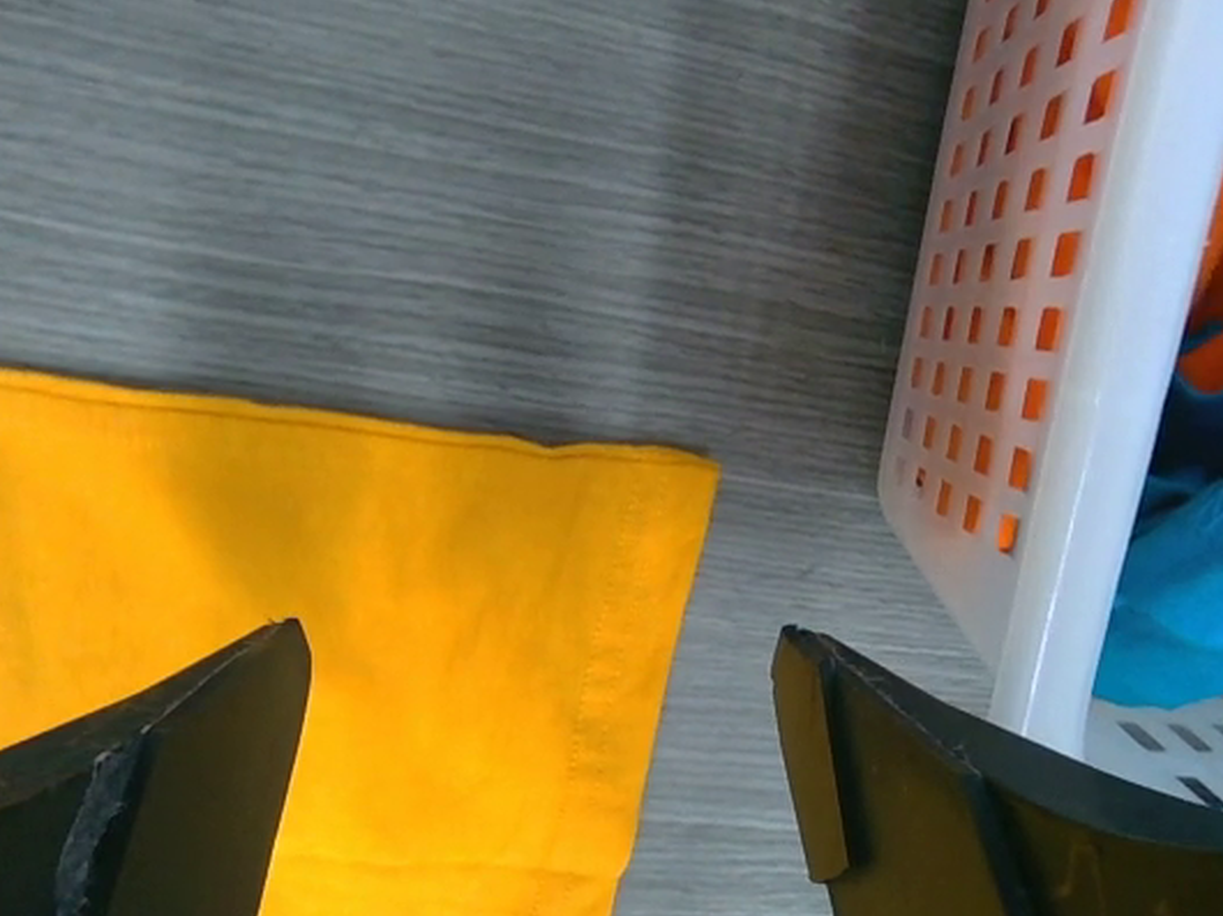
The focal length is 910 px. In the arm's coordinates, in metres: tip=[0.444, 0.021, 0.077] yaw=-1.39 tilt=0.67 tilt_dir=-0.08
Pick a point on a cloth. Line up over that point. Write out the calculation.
Cloth: pixel (40, 545)
Going straight down, the gripper lands at: (494, 567)
Offset right in the picture ~ -0.095 m
Offset up in the picture ~ 0.009 m
Picture right, in the arm's axes = (cos(yaw), sin(yaw)) = (cos(-1.39), sin(-1.39)) = (0.180, -0.984)
Picture up, in the arm's axes = (-sin(yaw), cos(yaw)) = (0.984, 0.180)
Move = offset right * picture right + offset up * picture up = -0.095 * (0.180, -0.984) + 0.009 * (0.984, 0.180) = (-0.008, 0.095) m
New position = tip + move = (0.444, 0.021) + (-0.008, 0.095) = (0.436, 0.116) m
Distance to move = sqrt((-0.008)**2 + 0.095**2) = 0.095 m
Lined up before the move (within 0.02 m)? 0.095 >= 0.02, so no
